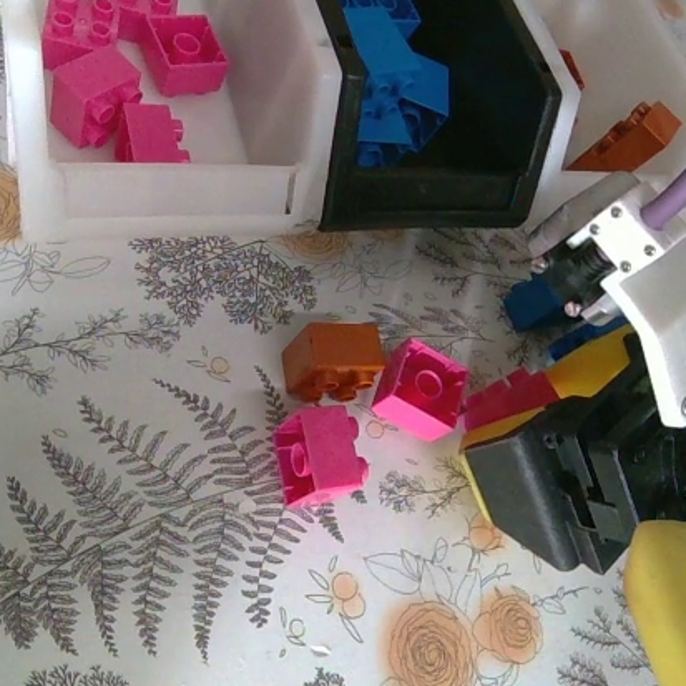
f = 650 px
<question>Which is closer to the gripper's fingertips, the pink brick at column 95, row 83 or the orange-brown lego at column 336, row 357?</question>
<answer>The orange-brown lego</answer>
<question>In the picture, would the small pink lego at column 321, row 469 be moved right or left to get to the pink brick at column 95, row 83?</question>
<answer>Left</answer>
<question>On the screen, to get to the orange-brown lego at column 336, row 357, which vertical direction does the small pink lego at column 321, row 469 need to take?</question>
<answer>Up</answer>
